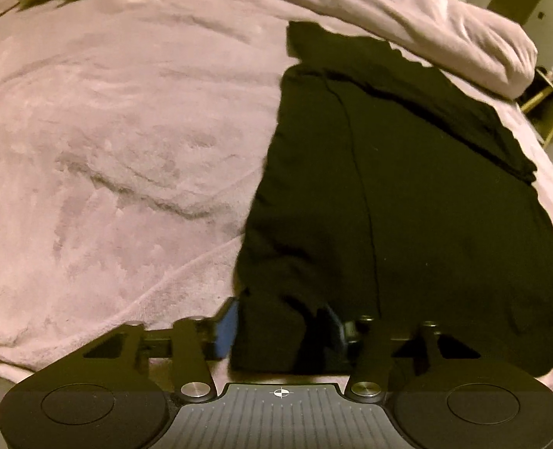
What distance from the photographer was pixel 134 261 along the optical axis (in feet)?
0.525

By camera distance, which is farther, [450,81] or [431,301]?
[450,81]

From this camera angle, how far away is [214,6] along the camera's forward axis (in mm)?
386

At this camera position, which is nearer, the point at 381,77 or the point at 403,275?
the point at 403,275

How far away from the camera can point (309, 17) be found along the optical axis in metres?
0.437

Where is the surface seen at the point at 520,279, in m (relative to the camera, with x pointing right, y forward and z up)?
(0.257, 0.220, -0.055)

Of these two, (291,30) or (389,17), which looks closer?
(291,30)

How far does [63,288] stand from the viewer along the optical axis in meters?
0.137

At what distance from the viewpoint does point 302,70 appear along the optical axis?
0.924 ft

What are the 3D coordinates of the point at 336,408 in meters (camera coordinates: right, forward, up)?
(0.013, 0.054, -0.041)

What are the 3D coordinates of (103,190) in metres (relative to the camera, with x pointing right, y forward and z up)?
(-0.121, 0.176, 0.025)

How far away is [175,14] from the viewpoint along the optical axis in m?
0.334

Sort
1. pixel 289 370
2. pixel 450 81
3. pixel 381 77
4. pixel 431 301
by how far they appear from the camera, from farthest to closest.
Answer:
1. pixel 450 81
2. pixel 381 77
3. pixel 431 301
4. pixel 289 370

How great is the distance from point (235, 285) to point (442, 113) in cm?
35.0

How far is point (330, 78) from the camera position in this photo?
28.6 cm

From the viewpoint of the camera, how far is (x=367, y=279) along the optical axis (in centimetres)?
17.5

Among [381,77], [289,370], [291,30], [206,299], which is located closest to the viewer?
[289,370]

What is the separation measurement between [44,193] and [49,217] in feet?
0.068

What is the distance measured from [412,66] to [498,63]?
0.360 metres

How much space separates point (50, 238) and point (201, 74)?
207mm

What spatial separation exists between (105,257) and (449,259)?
0.248 meters

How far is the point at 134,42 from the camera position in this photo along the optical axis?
0.272 m

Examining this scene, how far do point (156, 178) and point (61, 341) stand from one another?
124mm
